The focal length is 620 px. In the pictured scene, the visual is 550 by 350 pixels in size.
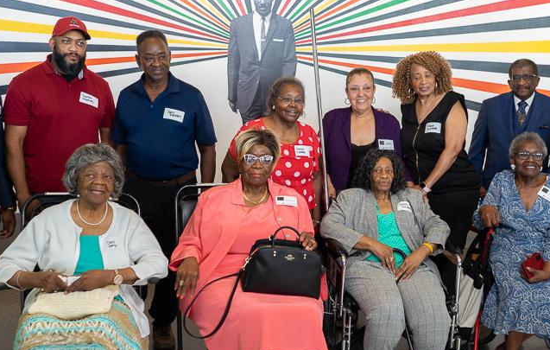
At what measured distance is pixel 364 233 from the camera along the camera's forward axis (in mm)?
3295

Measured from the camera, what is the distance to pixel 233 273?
2.83m

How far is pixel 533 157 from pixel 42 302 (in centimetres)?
247

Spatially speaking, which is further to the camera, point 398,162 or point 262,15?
point 262,15

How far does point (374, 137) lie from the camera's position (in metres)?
3.66

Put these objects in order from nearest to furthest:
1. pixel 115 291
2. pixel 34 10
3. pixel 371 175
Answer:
pixel 115 291, pixel 371 175, pixel 34 10

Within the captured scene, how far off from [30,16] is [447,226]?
11.8 feet

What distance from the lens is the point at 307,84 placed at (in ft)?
17.1

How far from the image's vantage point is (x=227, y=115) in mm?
5135

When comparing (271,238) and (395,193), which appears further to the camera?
(395,193)

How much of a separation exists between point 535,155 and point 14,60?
12.8ft

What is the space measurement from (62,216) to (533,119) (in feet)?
9.31

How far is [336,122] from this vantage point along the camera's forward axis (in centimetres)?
375

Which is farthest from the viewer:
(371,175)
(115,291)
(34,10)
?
(34,10)

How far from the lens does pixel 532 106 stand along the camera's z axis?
390 cm

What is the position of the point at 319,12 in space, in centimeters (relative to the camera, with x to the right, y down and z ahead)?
(37, -135, 518)

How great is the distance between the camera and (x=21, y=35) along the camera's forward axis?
4952 millimetres

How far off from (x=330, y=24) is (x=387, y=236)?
8.21 feet

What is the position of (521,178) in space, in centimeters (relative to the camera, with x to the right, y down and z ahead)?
(134, 2, 334)

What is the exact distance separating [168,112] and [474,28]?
3039mm

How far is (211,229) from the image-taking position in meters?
2.98

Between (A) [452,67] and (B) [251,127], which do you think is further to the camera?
(A) [452,67]

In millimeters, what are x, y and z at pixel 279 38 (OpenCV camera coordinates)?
(37, -1117, 5128)
